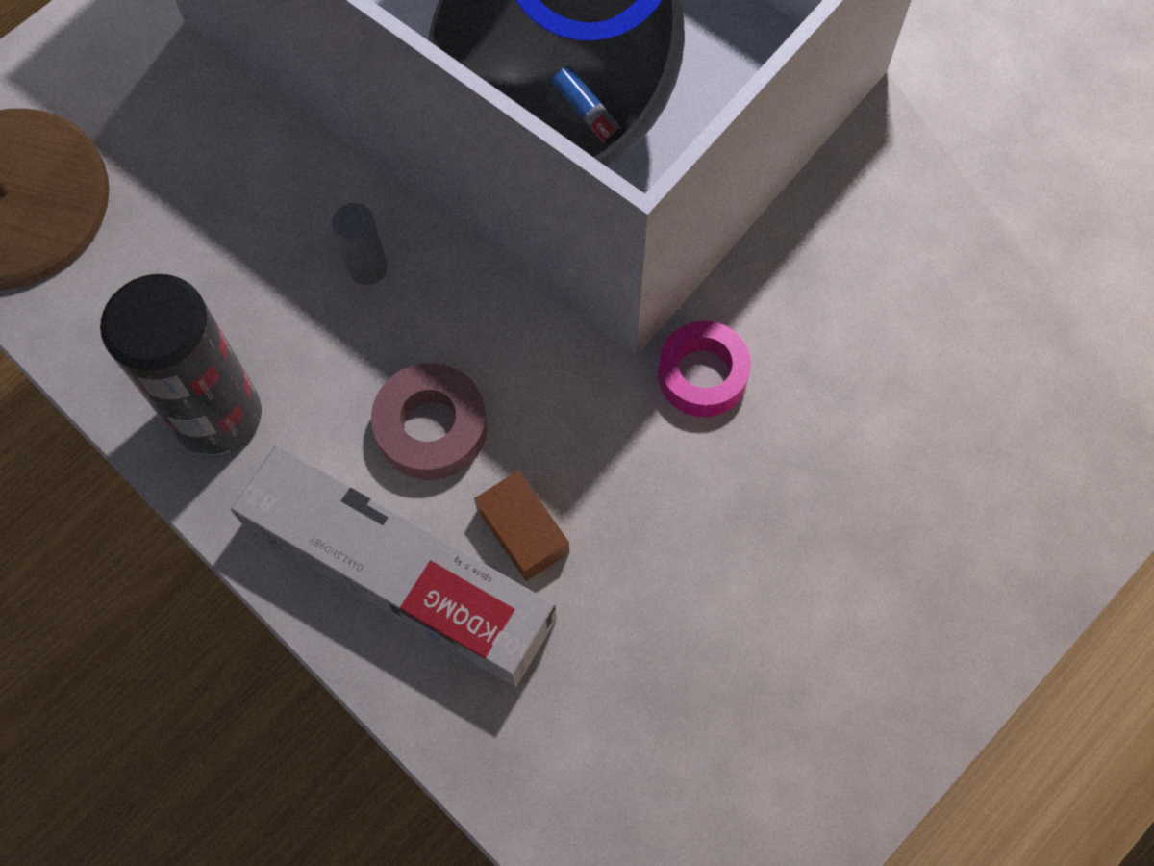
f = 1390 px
What's the additional depth of the spot at (210, 33) compared with the spot at (401, 67)? Answer: about 165 millimeters
Where along the depth axis is the cylinder seen at (360, 243), counting from the camera? Answer: about 798 millimeters
Estimate depth: the block seen at (522, 525). Answer: about 768 millimeters
How far is the cylinder seen at (360, 243) from the block seen at (522, 525)? Answer: about 188 millimeters
depth from camera for the can seen at (181, 363) Answer: about 690 millimeters
